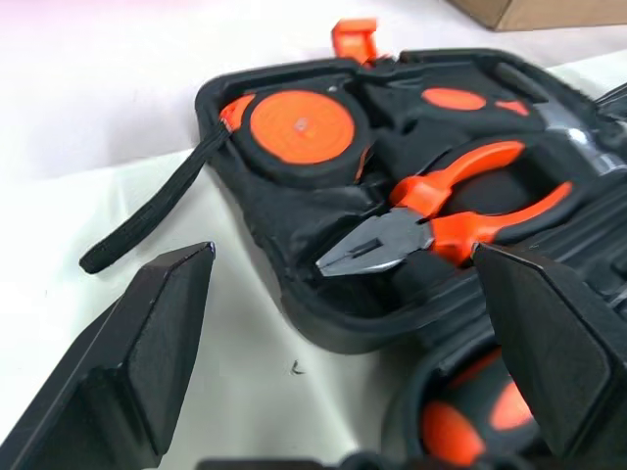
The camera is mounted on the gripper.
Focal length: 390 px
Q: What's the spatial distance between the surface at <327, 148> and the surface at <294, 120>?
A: 0.021m
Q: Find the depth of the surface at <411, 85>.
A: 0.207m
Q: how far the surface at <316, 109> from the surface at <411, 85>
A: 0.069m
